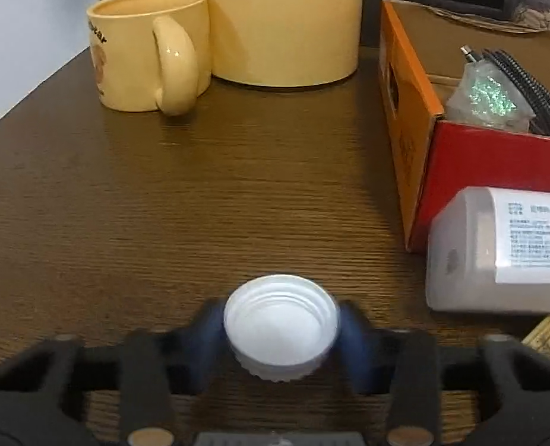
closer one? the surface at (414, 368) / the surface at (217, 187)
surface at (414, 368)
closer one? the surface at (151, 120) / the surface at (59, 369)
surface at (59, 369)
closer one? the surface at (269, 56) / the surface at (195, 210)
surface at (195, 210)
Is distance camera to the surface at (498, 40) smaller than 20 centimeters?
no
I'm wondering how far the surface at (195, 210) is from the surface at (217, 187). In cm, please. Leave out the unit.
2.2
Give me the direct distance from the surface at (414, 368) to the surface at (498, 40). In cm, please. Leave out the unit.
34.6
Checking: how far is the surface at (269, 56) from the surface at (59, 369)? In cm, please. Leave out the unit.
29.3
